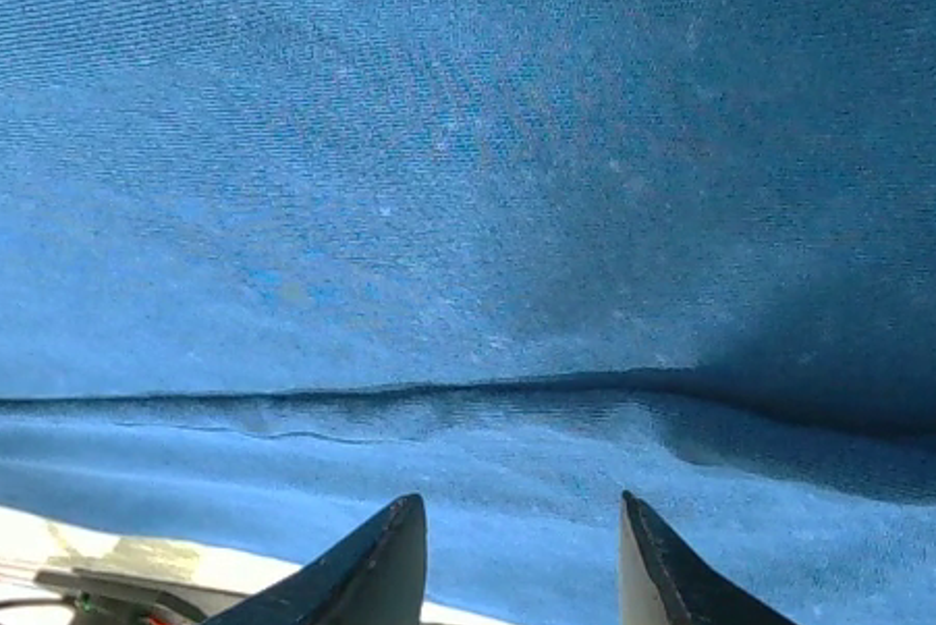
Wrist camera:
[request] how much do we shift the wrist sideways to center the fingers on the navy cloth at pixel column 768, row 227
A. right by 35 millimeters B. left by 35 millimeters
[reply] A
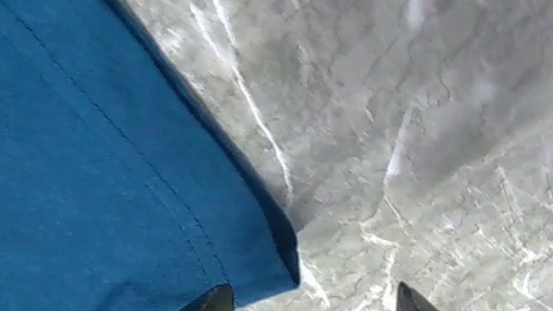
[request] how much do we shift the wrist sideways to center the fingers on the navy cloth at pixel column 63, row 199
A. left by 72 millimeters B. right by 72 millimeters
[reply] A
